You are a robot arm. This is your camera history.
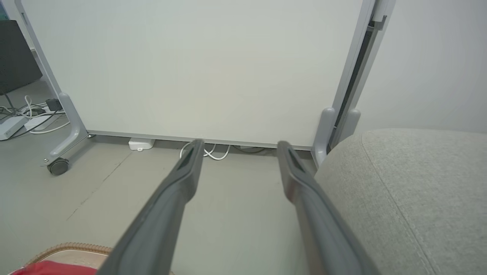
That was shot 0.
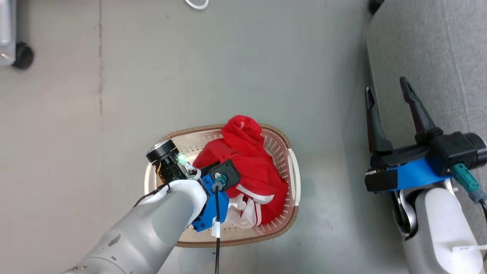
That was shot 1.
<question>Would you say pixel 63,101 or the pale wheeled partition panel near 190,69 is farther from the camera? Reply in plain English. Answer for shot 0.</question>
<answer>Pixel 63,101 is further away.</answer>
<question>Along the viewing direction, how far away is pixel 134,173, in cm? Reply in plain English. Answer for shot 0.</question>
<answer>Roughly 67.9 cm.</answer>
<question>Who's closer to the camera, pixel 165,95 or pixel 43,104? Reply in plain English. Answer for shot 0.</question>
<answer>Pixel 165,95 is nearer the lens.</answer>
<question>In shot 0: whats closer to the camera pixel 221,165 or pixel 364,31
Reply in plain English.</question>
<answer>Pixel 364,31 is nearer.</answer>
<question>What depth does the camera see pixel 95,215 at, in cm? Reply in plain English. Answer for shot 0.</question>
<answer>53.7 cm or so.</answer>
